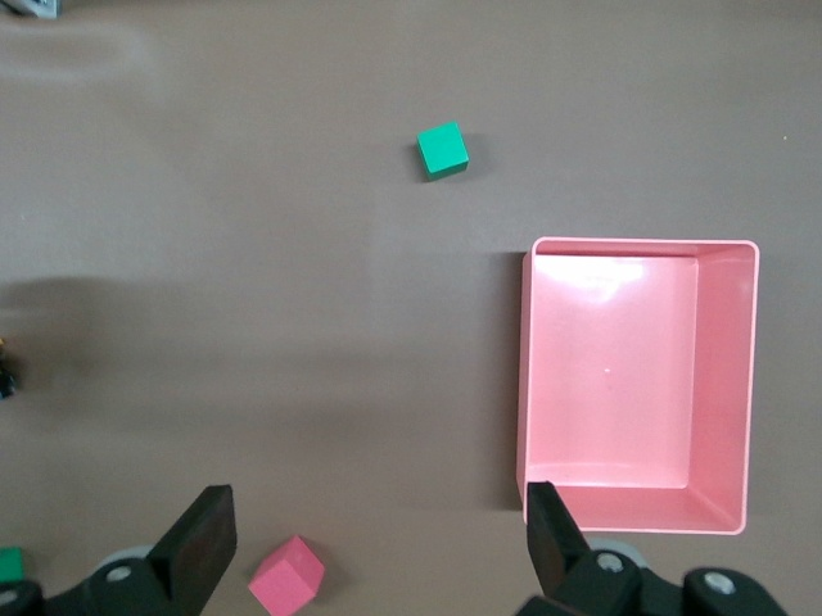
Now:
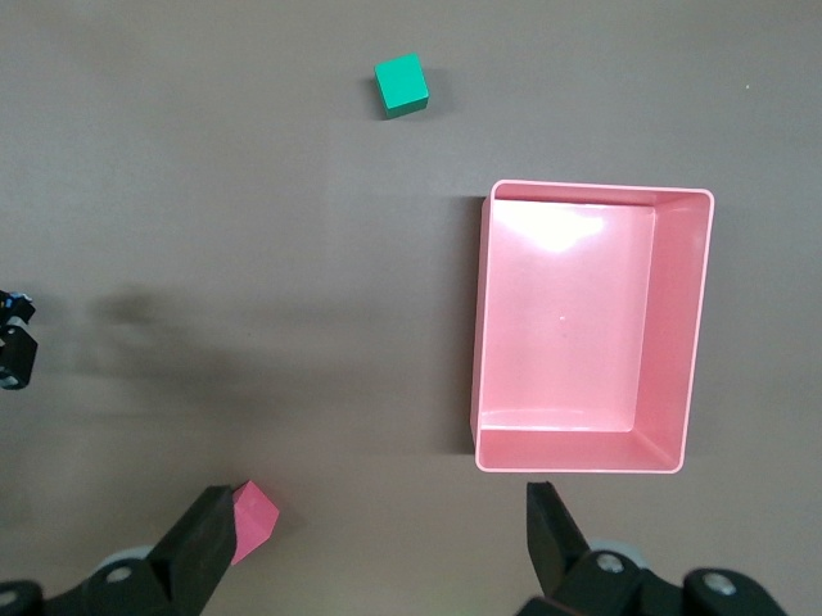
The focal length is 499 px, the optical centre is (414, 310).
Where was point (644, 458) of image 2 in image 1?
[702, 518]
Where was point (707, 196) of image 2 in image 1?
[751, 247]
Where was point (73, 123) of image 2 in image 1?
[144, 195]
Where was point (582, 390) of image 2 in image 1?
[631, 445]
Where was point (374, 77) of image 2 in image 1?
[416, 144]
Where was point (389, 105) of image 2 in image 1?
[431, 170]
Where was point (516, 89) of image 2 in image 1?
[553, 149]
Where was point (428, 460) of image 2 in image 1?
[474, 516]
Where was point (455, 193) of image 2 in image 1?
[495, 249]
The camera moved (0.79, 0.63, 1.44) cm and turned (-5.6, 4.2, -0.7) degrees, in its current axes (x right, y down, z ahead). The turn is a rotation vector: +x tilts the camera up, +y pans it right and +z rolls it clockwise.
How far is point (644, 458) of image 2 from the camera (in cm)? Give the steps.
Same point in image 1: (702, 518)
Lens distortion: small
Without the rotation = (702, 518) rotated by (5.6, -4.2, 0.7) degrees = (644, 459)
Disparity in y = 459 - 458 = 1 px, too small to triangulate
Depth ≈ 59.3 cm
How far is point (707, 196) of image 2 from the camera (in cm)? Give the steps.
Same point in image 1: (751, 247)
Lens distortion: small
Without the rotation = (751, 247) rotated by (5.6, -4.2, 0.7) degrees = (706, 205)
Disparity in y = 205 - 196 = 9 px, too small to triangulate
Depth ≈ 53.7 cm
